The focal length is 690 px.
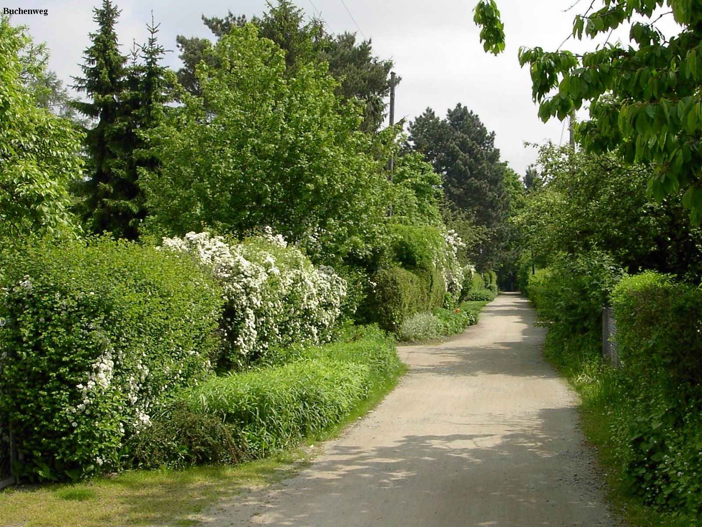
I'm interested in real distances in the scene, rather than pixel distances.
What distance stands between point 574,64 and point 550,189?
1284 centimetres

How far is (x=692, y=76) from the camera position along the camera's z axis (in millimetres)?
5152

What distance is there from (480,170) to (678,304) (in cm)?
6381

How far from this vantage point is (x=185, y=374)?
27.8 ft

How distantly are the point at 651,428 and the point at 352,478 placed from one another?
2.99 m

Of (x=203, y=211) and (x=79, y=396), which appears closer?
(x=79, y=396)

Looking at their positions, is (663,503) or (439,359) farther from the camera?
(439,359)

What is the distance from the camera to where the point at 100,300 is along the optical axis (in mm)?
6848

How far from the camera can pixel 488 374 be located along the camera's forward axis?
49.2ft

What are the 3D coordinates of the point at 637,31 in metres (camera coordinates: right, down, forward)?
(2.71, -2.19, 6.56)

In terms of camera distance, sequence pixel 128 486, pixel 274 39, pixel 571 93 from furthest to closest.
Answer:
1. pixel 274 39
2. pixel 128 486
3. pixel 571 93

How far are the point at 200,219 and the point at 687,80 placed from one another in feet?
40.1

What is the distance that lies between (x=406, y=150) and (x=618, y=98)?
57.5 meters

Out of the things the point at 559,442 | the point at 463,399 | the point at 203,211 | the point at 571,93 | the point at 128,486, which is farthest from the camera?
the point at 203,211

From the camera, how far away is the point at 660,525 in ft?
18.0

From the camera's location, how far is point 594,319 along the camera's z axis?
15125 mm

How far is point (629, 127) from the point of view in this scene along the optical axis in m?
4.63

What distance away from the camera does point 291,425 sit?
8.59m

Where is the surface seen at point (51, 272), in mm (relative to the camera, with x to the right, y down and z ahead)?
(-2952, 93, 6812)

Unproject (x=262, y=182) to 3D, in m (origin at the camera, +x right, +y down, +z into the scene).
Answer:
(-2.04, -1.87, 15.94)

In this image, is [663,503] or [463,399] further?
[463,399]

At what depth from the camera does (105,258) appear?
297 inches

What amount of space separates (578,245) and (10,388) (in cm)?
1336
